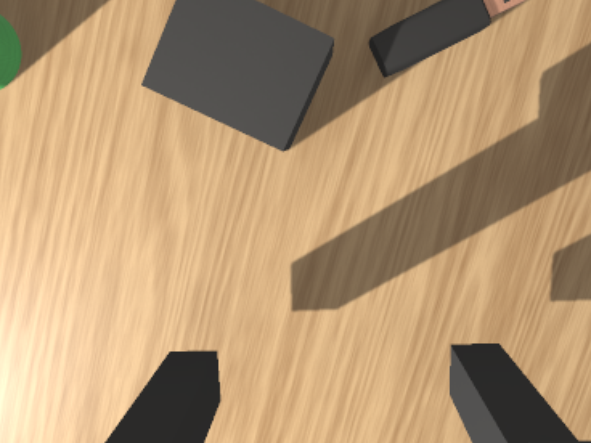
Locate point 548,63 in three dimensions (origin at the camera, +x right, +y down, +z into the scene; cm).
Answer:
(7.4, -4.6, 13.7)

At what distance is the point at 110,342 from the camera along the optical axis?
6.26 inches

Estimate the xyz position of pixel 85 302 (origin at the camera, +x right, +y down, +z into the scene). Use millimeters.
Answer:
(-65, 25, 157)

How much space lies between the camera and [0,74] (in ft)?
0.459

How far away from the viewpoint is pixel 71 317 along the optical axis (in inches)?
6.23

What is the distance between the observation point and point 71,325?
6.25 inches

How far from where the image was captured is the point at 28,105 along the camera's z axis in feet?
0.485

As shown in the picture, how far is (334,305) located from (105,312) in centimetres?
7.2

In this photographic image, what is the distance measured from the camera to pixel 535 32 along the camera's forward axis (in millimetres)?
136

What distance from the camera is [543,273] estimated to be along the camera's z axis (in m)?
0.147

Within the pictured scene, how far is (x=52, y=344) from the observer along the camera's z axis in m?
0.160

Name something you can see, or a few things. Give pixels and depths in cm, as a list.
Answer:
- block (238, 61): 11.8 cm
- plug (444, 24): 12.6 cm
